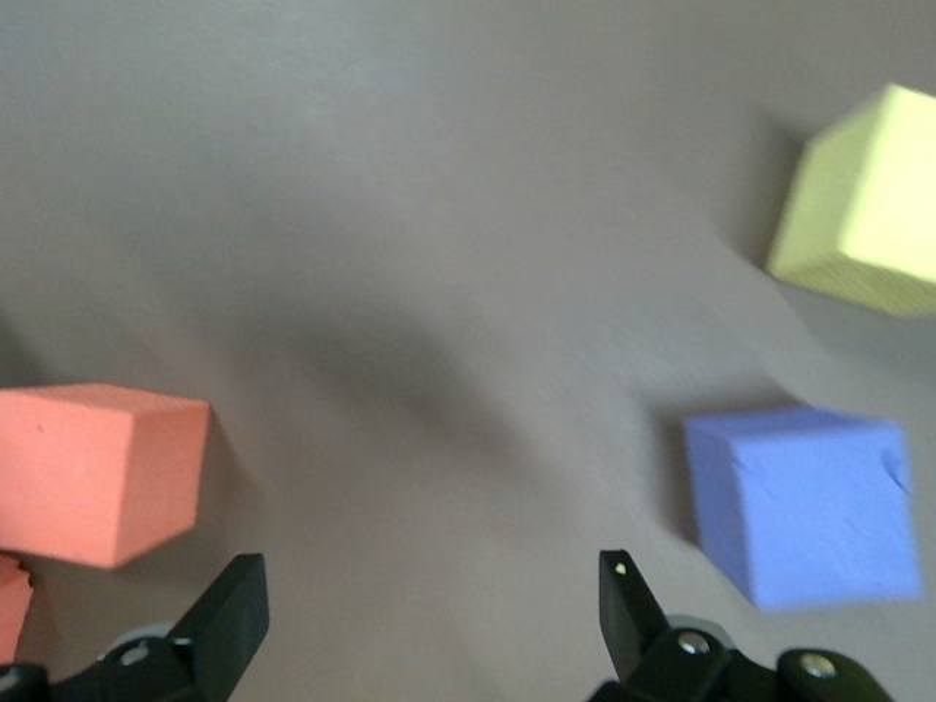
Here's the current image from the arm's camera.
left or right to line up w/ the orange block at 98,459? left
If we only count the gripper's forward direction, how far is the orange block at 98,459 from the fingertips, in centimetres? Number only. 5.5
